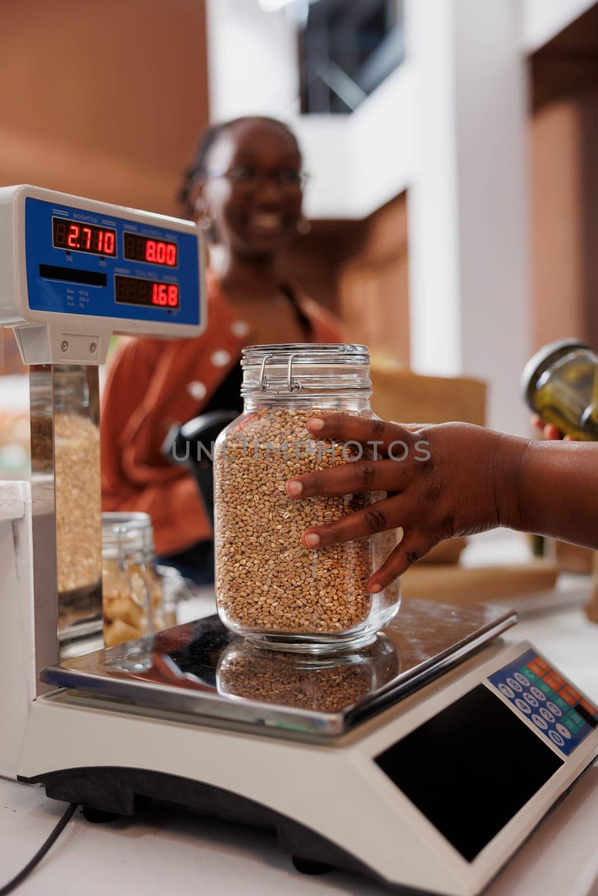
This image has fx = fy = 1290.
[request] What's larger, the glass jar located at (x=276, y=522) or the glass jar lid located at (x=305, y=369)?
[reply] glass jar
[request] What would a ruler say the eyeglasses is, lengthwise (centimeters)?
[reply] 14
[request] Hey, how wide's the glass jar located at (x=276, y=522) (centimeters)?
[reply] 12
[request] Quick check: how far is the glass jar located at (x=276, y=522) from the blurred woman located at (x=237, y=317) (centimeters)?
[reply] 86
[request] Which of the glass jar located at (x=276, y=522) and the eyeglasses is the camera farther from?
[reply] eyeglasses
